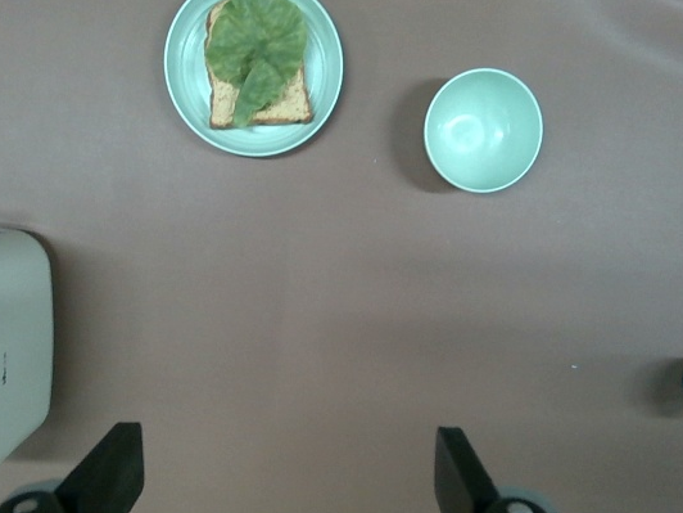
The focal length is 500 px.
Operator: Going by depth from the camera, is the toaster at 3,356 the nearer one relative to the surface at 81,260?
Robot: yes
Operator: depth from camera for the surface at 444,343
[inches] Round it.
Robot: 25 inches
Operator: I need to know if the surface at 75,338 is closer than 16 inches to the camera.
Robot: no
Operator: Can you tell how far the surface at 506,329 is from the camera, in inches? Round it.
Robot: 26 inches
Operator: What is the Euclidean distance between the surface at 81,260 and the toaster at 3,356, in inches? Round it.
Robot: 6 inches
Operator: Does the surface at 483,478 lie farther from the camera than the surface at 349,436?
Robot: no
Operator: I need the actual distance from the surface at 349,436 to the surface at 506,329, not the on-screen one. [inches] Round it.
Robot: 10 inches
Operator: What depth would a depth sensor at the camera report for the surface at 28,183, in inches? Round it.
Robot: 22 inches
